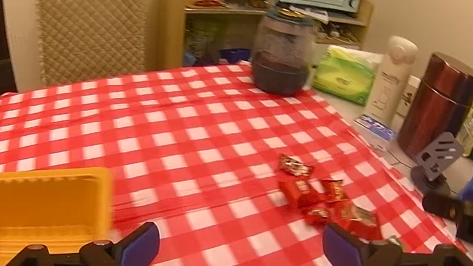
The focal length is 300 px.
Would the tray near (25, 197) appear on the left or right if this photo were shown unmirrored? Left
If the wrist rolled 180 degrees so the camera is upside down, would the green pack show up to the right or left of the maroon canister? Right
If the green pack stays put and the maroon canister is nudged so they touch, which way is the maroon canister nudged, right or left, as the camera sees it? Left
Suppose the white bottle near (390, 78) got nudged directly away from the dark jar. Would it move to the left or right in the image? Right
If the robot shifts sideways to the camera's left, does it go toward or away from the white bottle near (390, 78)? Away from
